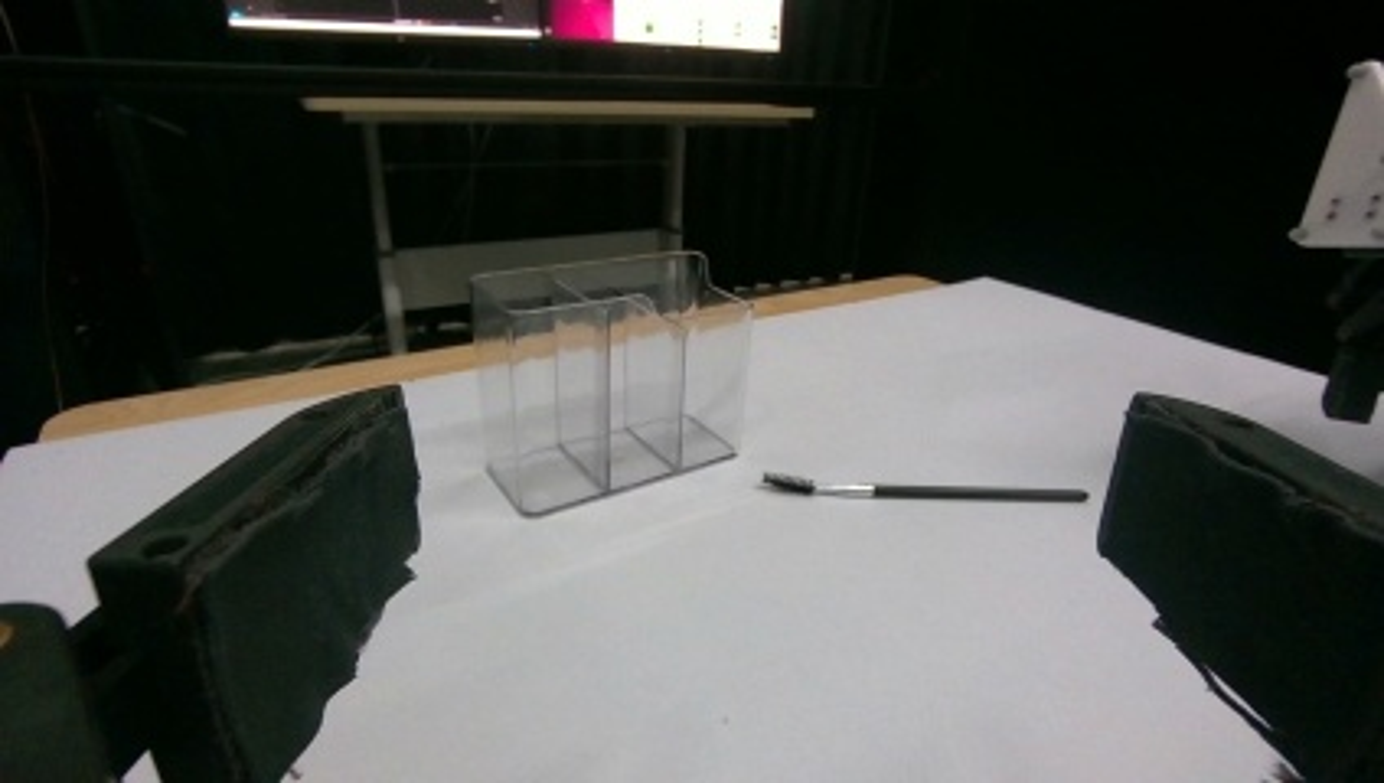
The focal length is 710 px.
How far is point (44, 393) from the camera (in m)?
1.137
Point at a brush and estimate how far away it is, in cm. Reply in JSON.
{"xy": [925, 491], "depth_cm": 36.5}
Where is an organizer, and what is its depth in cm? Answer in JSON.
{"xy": [612, 393], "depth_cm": 32.9}
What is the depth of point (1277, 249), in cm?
101.8
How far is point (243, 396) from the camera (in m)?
0.472
